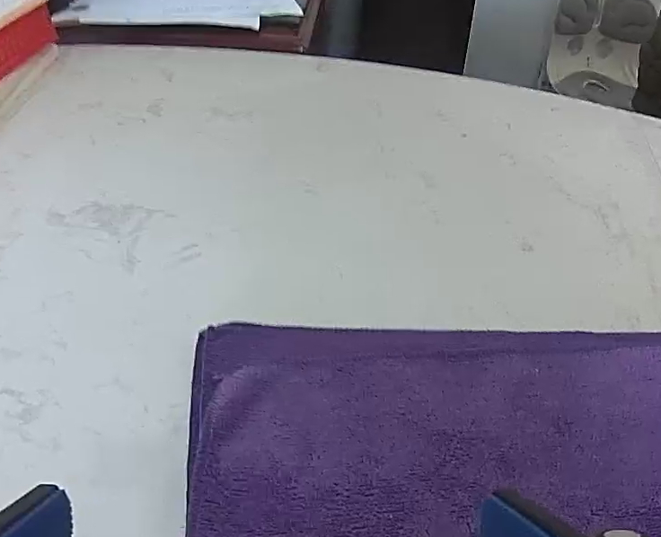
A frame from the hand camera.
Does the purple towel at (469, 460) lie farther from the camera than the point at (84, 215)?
No.
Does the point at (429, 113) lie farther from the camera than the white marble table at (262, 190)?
Yes.
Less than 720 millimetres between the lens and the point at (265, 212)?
Yes.
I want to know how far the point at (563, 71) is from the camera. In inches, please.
75.0
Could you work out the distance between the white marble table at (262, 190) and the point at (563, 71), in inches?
68.1
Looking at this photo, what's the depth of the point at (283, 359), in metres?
0.341
